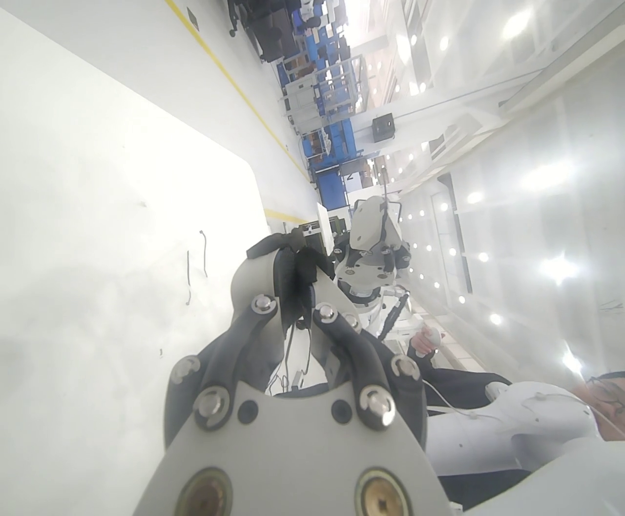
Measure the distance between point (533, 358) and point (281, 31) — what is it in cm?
680.4

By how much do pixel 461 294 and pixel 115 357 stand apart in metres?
6.558

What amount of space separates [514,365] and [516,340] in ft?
1.603

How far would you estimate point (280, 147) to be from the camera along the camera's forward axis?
3746mm

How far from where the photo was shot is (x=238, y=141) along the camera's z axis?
2.346 m

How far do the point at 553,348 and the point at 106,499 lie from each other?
557.2 cm

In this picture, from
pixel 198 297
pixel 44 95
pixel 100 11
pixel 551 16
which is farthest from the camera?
pixel 551 16

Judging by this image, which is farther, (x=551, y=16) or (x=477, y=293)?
(x=477, y=293)

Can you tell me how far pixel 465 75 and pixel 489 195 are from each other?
7.514 ft

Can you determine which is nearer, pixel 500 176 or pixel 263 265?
pixel 263 265

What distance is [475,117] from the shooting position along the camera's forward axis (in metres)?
4.039

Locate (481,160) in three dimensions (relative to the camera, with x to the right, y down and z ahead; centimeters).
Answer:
(365.0, -193.7, 440.2)

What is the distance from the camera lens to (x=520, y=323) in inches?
157.71

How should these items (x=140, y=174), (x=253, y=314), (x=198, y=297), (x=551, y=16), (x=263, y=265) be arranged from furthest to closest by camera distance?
1. (x=551, y=16)
2. (x=198, y=297)
3. (x=140, y=174)
4. (x=263, y=265)
5. (x=253, y=314)

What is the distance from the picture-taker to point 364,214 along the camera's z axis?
8.75 inches

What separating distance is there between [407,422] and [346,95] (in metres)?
5.643

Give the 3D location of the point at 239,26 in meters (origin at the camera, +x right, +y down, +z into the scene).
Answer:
(-0.844, -3.192, 3.027)

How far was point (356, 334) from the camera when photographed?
82 millimetres

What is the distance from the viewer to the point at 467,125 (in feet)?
13.534

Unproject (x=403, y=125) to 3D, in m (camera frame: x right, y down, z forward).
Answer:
(2.047, -2.617, 4.353)

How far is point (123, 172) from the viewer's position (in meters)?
0.300

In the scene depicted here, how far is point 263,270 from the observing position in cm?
11.1

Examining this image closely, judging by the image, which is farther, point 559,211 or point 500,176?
point 500,176
